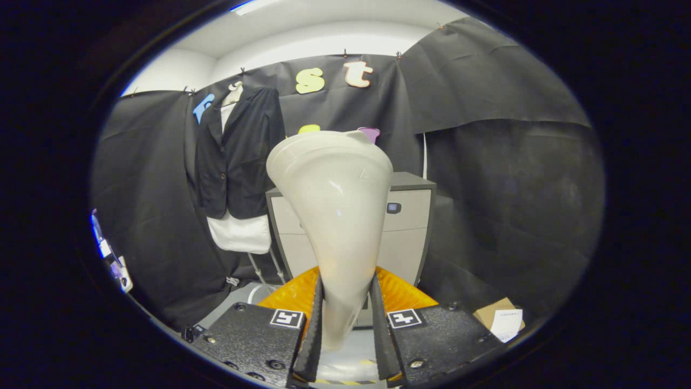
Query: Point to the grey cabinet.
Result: (407, 216)
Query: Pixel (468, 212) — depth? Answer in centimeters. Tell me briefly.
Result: 70.7 cm from the camera.
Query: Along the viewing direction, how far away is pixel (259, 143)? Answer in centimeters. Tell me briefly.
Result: Somewhere near 57.7 cm.
